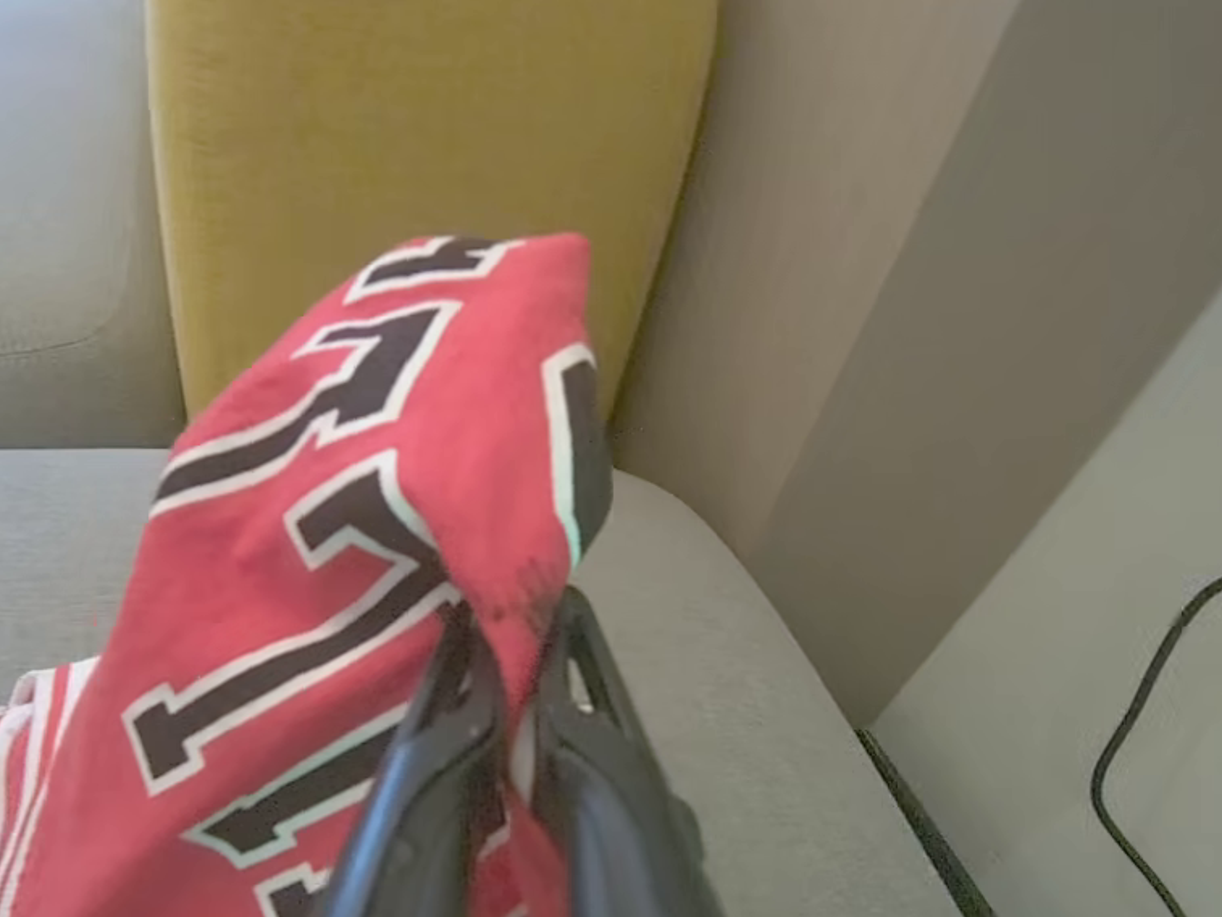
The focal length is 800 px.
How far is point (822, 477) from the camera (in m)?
0.466
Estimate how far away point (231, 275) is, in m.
0.456
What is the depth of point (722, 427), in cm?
50.4
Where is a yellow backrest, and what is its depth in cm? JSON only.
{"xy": [435, 58], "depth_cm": 39.7}
